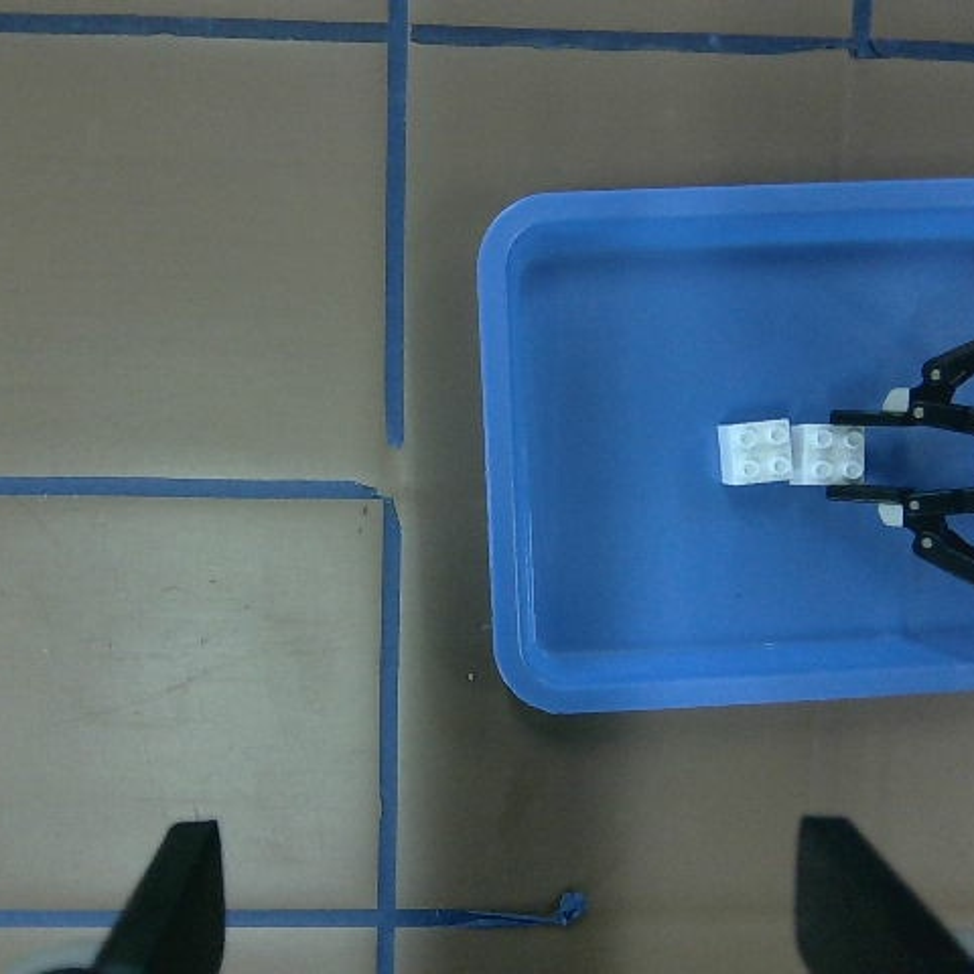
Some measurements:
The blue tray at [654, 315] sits 39 cm from the gripper's fingertips.
